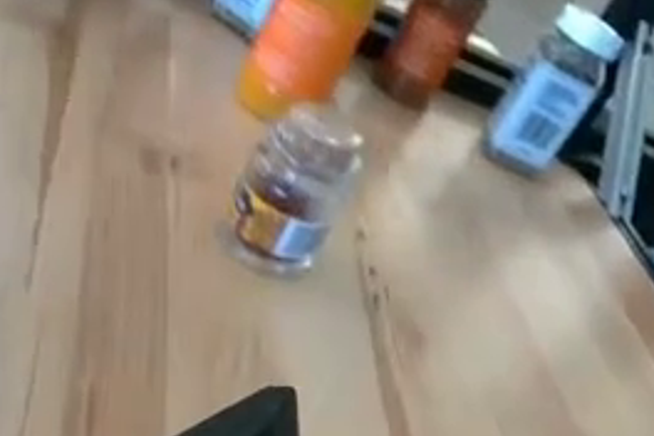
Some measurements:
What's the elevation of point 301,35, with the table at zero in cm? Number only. 5.1
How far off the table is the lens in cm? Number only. 18.2
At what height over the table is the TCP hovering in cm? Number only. 12.2
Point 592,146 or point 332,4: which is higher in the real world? point 332,4
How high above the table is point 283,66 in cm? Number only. 3.3
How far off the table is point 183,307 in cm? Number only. 0.0
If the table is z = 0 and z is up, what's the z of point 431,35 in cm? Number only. 5.3
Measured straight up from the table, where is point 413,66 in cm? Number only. 3.0
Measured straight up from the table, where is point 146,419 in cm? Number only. 0.0
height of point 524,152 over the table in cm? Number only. 2.1
